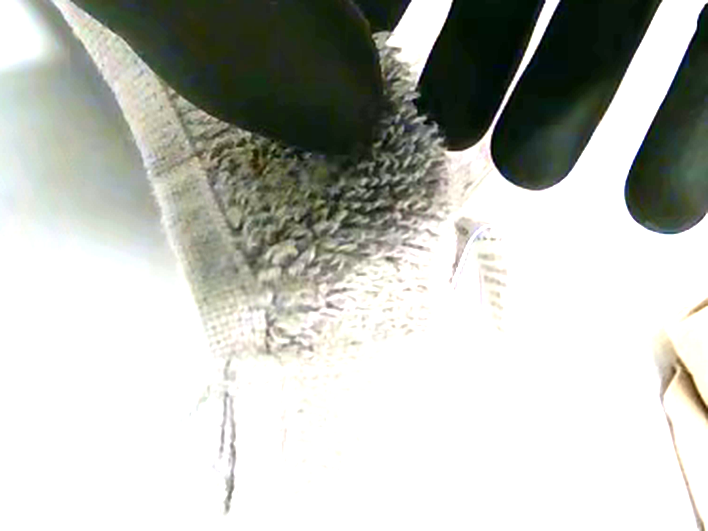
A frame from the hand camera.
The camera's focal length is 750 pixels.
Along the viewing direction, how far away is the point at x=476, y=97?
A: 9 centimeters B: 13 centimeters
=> B
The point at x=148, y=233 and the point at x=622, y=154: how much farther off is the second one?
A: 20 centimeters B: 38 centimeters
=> A
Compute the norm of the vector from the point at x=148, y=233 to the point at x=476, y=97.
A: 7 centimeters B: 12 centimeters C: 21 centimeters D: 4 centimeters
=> A
